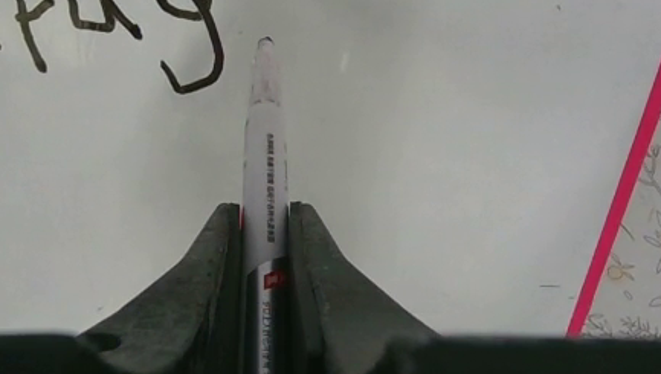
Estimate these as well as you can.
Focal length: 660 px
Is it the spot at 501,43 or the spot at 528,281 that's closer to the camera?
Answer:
the spot at 501,43
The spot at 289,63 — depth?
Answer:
about 0.229 m
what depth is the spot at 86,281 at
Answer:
about 0.283 m
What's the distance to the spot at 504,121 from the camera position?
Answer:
about 0.253 m
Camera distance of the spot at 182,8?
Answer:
about 0.213 m
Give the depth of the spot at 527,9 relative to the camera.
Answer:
about 0.227 m
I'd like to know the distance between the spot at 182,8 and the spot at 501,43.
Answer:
about 0.111 m
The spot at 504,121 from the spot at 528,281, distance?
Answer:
about 0.087 m
